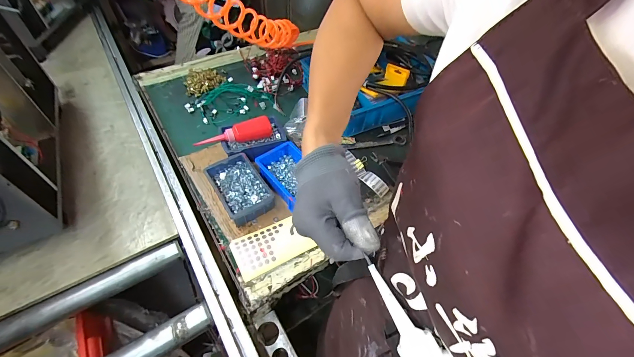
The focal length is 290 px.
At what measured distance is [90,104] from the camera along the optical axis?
0.79 metres

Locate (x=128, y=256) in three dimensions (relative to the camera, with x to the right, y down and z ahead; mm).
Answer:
(-359, 147, 546)

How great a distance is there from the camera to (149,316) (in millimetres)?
749

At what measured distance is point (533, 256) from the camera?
12.7 centimetres

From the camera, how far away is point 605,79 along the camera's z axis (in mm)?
122

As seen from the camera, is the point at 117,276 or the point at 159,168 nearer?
the point at 117,276

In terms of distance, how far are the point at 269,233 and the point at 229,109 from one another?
413 mm

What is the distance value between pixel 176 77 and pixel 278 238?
64.6cm

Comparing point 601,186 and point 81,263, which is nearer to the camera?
point 601,186

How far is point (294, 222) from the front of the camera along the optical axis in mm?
261

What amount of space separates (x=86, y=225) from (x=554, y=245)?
725 millimetres

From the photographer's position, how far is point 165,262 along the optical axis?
570mm

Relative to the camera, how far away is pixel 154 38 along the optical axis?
163.0 centimetres

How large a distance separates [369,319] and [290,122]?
0.52 metres

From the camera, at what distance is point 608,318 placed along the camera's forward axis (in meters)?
0.10

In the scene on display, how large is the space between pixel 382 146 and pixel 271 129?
11.35 inches

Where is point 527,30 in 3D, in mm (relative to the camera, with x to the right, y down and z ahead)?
(111, -78, 151)

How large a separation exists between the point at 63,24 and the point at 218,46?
527mm

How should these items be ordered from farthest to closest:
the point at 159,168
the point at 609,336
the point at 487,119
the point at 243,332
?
1. the point at 159,168
2. the point at 243,332
3. the point at 487,119
4. the point at 609,336

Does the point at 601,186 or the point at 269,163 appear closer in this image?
the point at 601,186

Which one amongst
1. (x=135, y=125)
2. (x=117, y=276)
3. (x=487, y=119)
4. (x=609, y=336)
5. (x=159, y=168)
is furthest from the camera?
(x=135, y=125)

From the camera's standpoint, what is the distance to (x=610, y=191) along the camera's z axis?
0.344ft

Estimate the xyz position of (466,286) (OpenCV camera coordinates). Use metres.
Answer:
(0.079, 0.057, 0.152)
